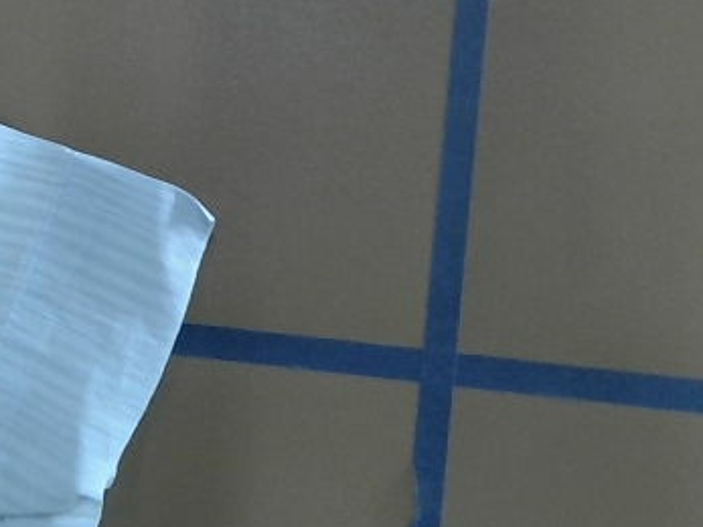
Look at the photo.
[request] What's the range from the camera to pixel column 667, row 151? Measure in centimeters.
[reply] 29.4
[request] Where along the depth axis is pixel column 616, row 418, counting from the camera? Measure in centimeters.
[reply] 28.9
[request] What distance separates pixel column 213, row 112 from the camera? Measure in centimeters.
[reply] 28.1
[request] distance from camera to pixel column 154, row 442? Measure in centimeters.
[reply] 27.5
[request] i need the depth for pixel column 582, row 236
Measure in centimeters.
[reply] 29.0
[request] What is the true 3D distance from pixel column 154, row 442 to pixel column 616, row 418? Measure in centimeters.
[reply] 13.6
